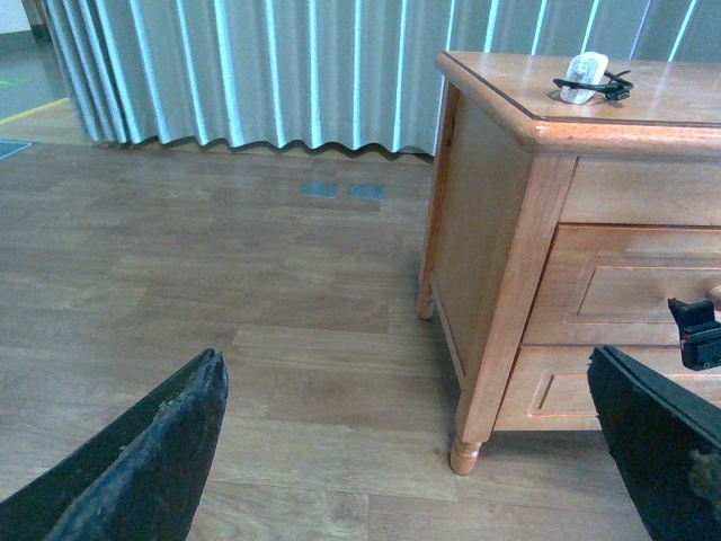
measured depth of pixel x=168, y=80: 181.5 centimetres
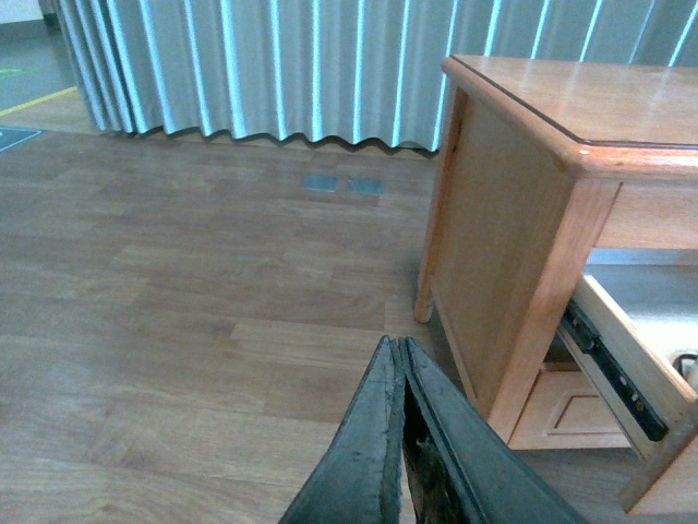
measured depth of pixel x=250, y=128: 194.1 centimetres
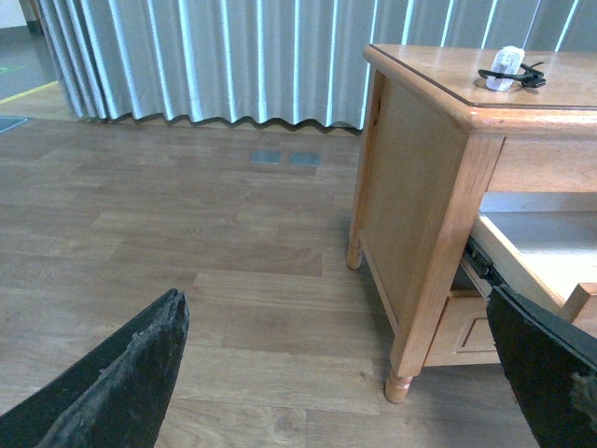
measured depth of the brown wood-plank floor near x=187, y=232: 111.7 centimetres
